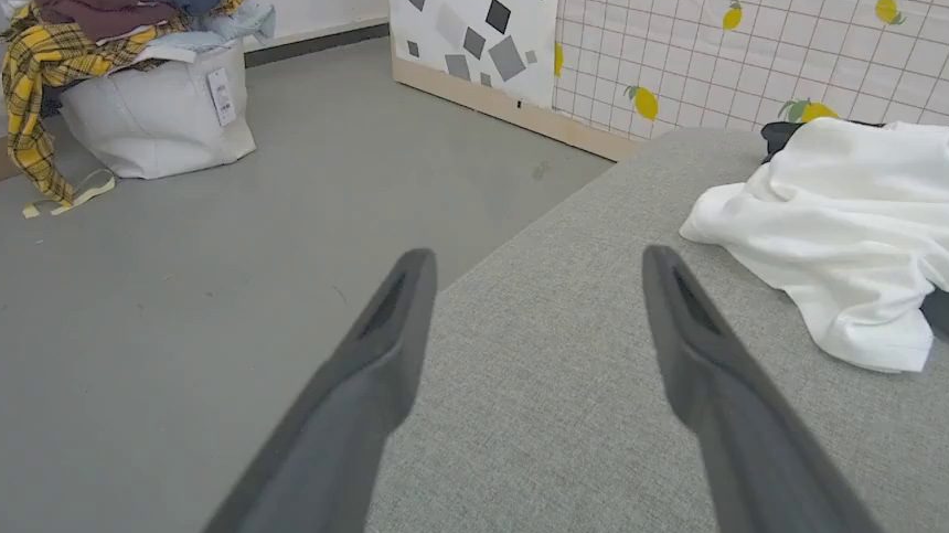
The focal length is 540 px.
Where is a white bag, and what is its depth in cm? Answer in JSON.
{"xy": [156, 118], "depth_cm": 104.4}
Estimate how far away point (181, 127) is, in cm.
107.5
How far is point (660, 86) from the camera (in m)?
1.114
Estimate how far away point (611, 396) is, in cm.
25.8
